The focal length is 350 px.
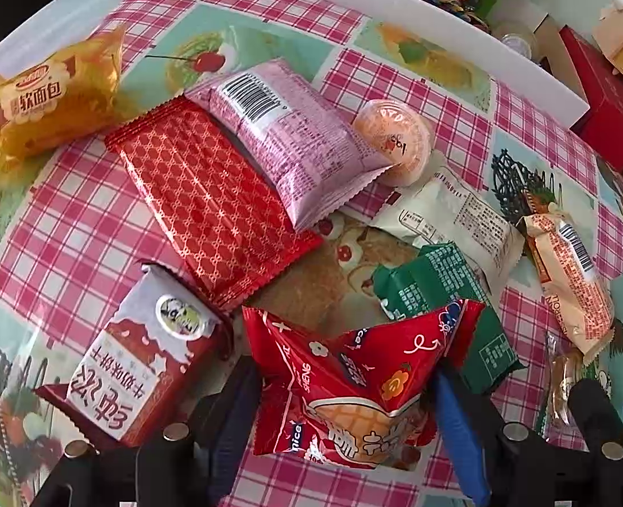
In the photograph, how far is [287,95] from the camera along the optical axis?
16.3 cm

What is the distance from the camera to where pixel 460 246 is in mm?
169

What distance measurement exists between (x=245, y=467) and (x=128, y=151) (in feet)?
0.526

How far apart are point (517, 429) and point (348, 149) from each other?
0.135 meters

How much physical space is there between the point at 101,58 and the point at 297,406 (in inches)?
7.73

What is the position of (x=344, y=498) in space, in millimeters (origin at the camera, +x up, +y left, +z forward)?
(-106, -12, 127)

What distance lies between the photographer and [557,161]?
23.5 cm

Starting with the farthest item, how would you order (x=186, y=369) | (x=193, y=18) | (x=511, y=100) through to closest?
(x=511, y=100) → (x=193, y=18) → (x=186, y=369)

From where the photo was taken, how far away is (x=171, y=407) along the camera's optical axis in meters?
0.117

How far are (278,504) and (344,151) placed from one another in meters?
0.161

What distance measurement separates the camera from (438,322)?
4.16 inches

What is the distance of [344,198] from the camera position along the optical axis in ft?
0.553

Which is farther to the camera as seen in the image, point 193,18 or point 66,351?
point 193,18

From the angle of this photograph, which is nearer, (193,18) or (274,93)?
(274,93)

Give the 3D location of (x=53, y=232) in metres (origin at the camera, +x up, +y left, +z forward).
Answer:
(0.013, 0.137, 0.149)

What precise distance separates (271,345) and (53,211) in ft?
0.483

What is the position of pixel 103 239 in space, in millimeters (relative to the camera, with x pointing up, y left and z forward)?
(8, 103, 153)

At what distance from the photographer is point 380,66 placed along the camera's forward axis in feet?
0.737

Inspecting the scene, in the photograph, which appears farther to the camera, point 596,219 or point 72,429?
point 596,219

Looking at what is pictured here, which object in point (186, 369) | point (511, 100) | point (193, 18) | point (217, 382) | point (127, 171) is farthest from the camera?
point (511, 100)

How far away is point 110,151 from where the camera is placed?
6.47 inches

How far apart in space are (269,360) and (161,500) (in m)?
0.059

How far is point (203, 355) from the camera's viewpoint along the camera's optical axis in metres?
0.122
